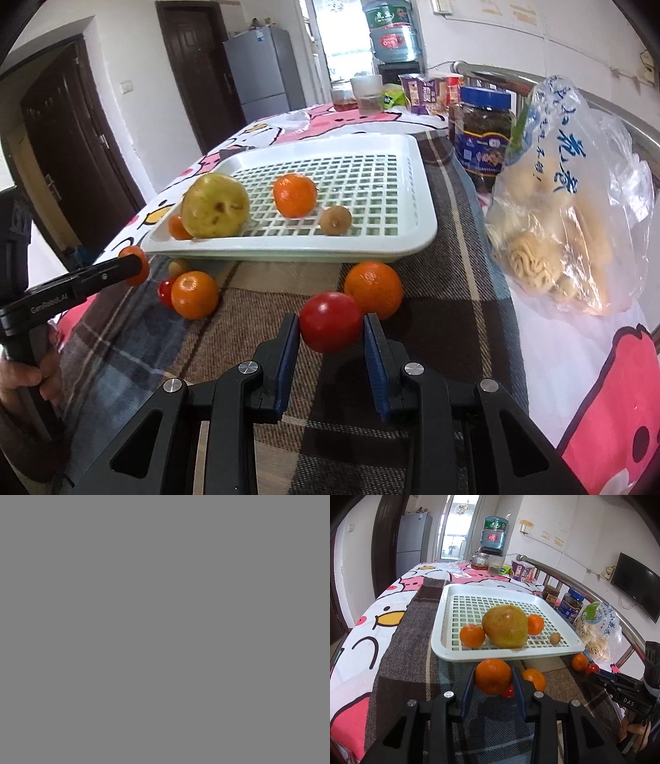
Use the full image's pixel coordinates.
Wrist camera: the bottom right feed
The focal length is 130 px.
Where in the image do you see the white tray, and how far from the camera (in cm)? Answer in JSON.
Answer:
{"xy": [474, 655], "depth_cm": 15.8}

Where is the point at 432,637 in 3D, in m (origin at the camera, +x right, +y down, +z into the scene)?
(-0.085, 0.000, 0.164)

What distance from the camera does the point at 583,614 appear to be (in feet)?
1.080

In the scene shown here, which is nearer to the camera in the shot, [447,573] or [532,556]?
[447,573]

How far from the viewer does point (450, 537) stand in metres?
2.110

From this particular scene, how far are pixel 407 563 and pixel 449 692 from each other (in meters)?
2.490

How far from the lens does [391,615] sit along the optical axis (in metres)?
0.228

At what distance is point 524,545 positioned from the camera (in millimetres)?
1017

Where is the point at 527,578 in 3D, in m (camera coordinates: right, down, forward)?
(0.205, -0.346, 0.671)

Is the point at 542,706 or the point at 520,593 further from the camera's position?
the point at 520,593

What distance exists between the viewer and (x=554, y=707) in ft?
0.206

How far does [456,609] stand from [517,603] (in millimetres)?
186

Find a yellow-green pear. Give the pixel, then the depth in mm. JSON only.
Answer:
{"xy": [504, 626], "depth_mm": 172}

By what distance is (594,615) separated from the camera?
0.285 m

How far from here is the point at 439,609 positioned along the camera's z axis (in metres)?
0.218

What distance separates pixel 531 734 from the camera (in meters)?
0.122

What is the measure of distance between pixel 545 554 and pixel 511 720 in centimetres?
151.1

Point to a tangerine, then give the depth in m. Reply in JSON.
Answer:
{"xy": [493, 676], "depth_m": 0.108}

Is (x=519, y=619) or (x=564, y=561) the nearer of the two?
(x=519, y=619)
